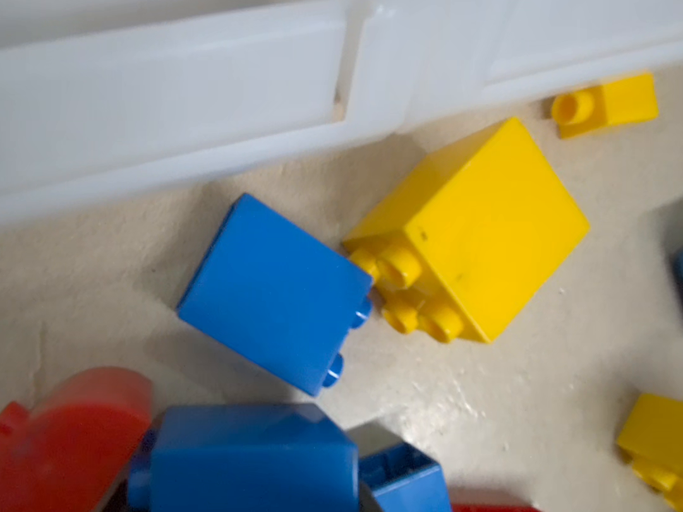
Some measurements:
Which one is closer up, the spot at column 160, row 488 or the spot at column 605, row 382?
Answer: spot at column 160, row 488
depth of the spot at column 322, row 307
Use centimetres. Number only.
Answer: 10.4
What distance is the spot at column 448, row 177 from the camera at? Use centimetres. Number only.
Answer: 10.4
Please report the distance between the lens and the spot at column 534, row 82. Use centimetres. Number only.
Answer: 10.7
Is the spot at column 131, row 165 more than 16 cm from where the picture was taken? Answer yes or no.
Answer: No
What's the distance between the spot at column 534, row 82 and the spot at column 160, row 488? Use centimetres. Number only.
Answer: 11.1
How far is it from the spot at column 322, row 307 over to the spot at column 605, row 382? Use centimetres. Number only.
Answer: 10.8
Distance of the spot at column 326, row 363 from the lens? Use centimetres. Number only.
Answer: 10.4
